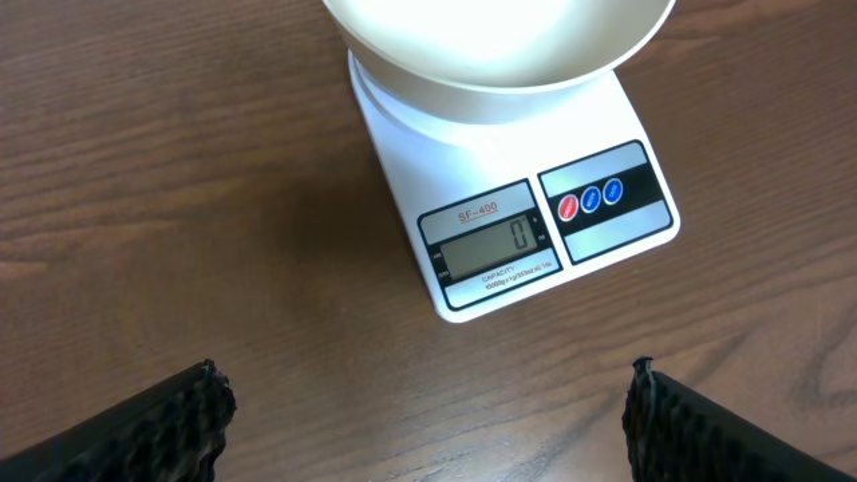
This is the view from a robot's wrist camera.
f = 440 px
Along the approach direction, how far is the display at (498, 243) past the fingertips? I need it in inches.
Answer: 5.7
So is the white scale at (533, 198) left of the fingers, or right of them?
Answer: right
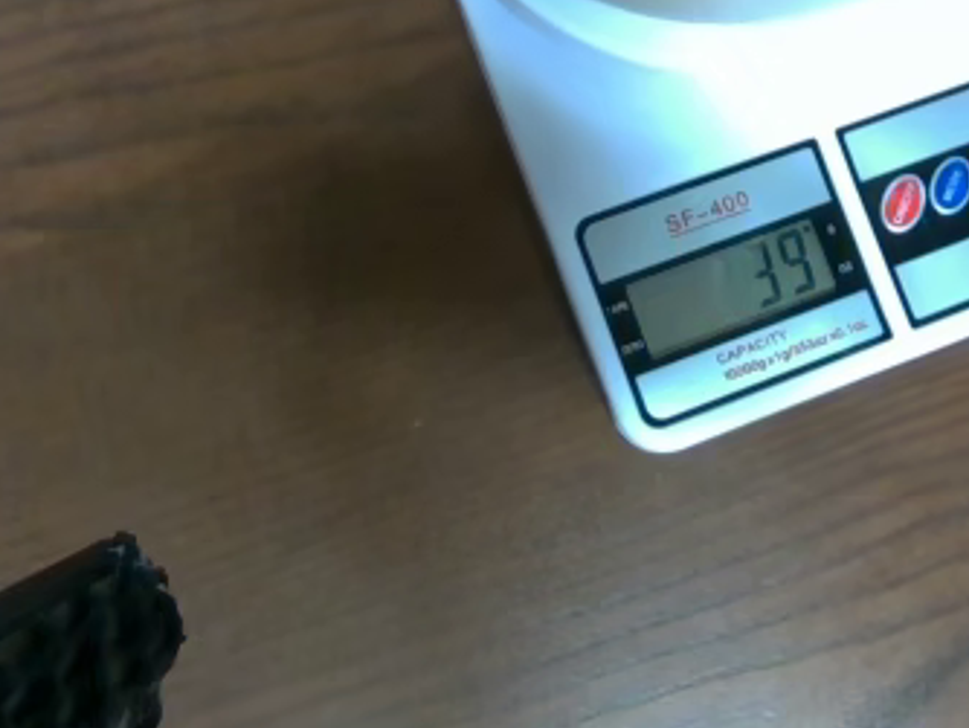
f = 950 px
Along the approach direction, how far is the display at (758, 276) past the fingertips? I need it in inches.
Answer: 5.7
So is the display at (758, 276) left of the fingers, or right of them?
Answer: right
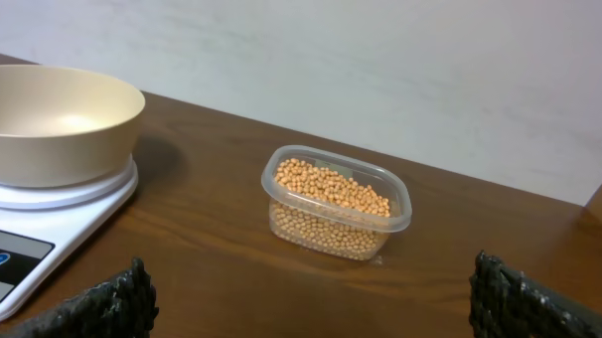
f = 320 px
Along the approach direction, how far is the bowl at (65, 109) past the fingertips? I need it in inches.
Answer: 11.2
So is the bowl at (65, 109) left of the fingers, or right of them?
Answer: left
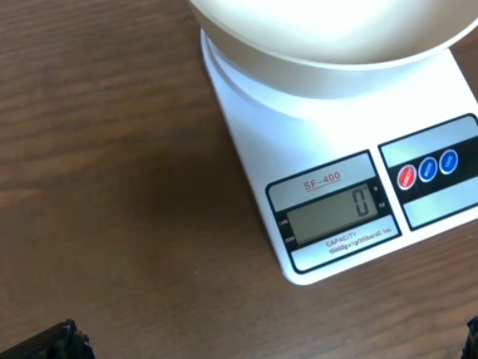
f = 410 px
Along the approach direction, how far is the display at (328, 215) past the fingertips? I need it in inches.
Answer: 5.6
So is the display at (328, 215) left of the fingers, or right of them?
Answer: right
